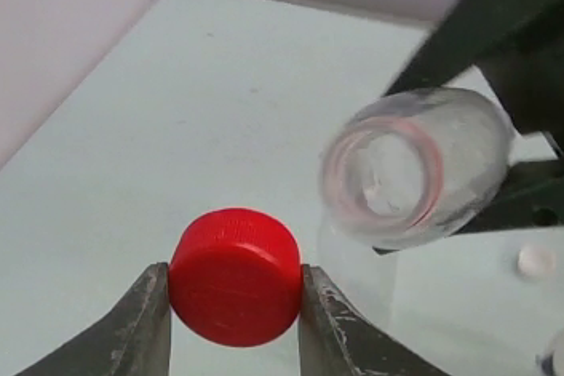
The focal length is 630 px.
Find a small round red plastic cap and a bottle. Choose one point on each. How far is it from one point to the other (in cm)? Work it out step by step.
Small round red plastic cap: pixel (234, 271), depth ≈ 13.4 cm
Bottle: pixel (419, 160), depth ≈ 17.6 cm
Offset across the image ≈ 5.8 cm
Depth offset = 17.6 − 13.4 = 4.2 cm
Straight-line distance = √(offset across the image² + depth offset²) = √(5.8² + 4.2²) = 7.2 cm
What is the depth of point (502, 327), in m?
0.547
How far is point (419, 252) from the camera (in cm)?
60.4
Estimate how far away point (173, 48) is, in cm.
85.9
